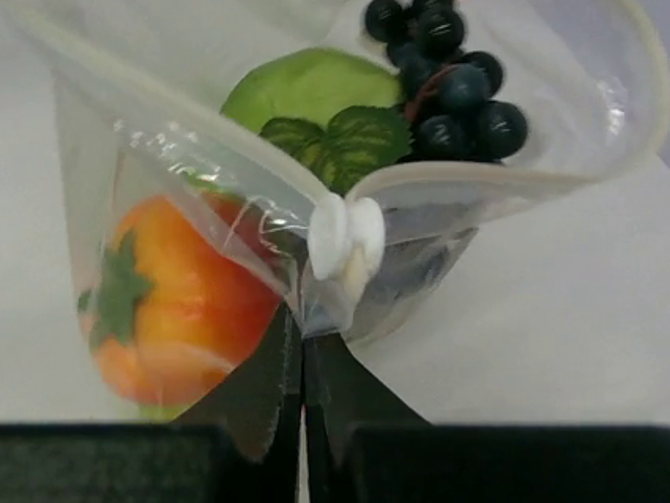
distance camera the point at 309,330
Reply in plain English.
Roughly 12.3 cm from the viewpoint.

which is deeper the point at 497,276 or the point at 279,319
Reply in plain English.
The farther one is the point at 497,276.

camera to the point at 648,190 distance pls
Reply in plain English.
53.5 cm.

